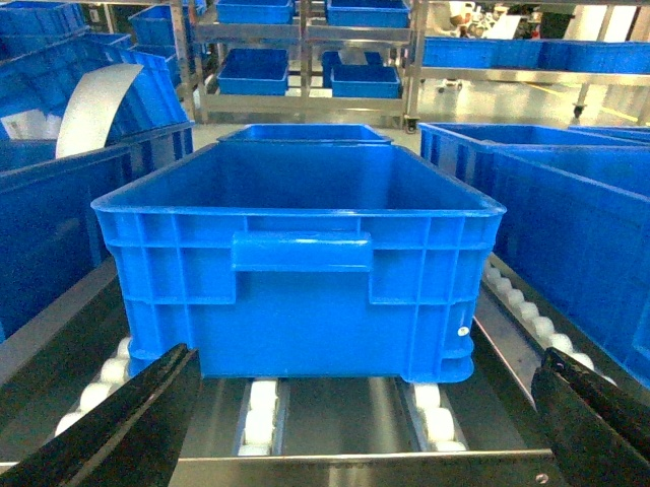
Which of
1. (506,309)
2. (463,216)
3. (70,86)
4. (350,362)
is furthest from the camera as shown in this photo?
(70,86)

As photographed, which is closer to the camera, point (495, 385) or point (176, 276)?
point (176, 276)

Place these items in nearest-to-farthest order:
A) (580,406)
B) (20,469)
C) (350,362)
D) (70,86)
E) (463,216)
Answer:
1. (20,469)
2. (580,406)
3. (463,216)
4. (350,362)
5. (70,86)

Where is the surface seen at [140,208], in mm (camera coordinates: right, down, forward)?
(-138, -32, 291)

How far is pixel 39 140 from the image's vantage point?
68.9cm

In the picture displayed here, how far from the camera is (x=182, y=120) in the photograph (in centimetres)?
102.0

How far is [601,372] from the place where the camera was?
0.42m

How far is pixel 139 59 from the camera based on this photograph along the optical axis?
0.85 m

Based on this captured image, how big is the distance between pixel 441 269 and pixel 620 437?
0.25 metres

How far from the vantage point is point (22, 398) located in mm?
356

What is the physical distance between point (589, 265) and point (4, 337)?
1.985 feet

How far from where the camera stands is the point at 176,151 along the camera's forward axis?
98.8 centimetres

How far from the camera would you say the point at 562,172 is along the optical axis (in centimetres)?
49.2

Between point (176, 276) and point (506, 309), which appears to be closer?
point (176, 276)

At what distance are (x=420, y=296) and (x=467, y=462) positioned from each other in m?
0.12

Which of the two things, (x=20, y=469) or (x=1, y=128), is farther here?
(x=1, y=128)

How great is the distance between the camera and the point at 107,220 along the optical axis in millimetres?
299

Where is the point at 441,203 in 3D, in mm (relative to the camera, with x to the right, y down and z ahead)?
(116, -54, 447)

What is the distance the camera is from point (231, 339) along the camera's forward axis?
0.34 m

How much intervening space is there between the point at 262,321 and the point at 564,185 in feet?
1.27

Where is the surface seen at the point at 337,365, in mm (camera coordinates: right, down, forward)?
(3, 99, 361)

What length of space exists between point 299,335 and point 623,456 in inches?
11.23

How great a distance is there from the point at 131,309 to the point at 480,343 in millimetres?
327
